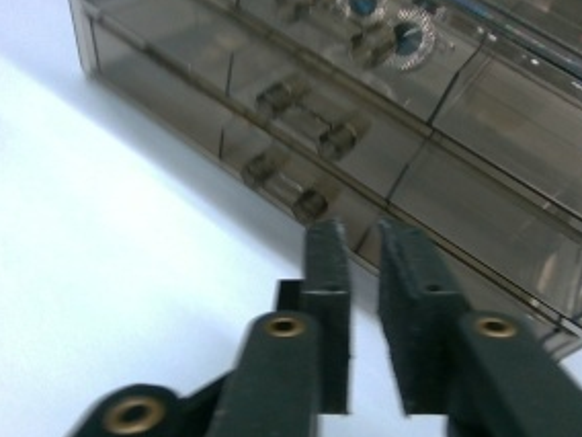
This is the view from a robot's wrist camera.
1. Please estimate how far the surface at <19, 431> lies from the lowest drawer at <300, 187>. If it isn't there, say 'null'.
Approximately 11.8 cm.
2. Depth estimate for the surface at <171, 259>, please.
Approximately 16.8 cm.
